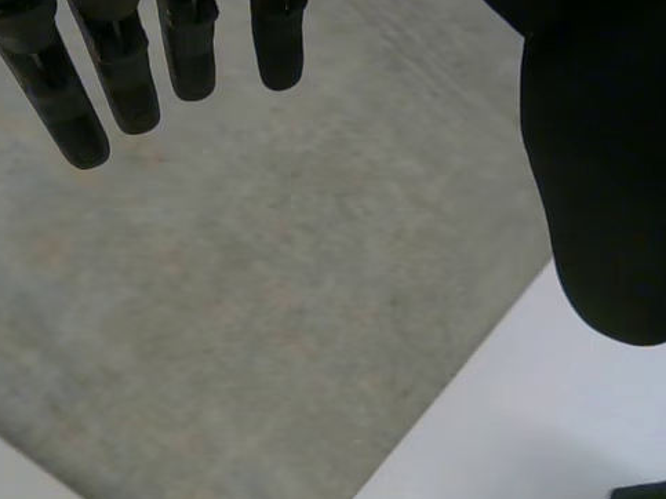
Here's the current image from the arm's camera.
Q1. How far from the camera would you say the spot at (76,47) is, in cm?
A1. 51.5

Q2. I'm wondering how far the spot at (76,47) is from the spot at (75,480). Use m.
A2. 0.437

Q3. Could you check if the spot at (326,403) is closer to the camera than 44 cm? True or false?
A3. false

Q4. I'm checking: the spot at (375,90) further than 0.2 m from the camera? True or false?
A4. true

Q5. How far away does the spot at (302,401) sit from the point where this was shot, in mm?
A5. 555

